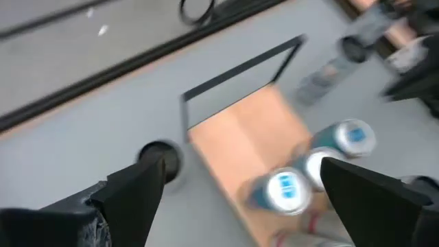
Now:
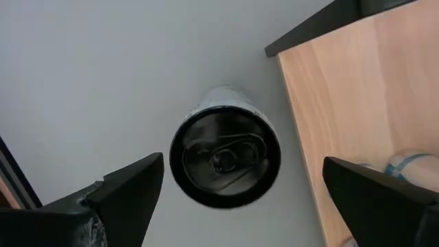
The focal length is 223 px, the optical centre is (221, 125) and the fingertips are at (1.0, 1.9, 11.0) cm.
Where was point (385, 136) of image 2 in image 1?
[253, 160]
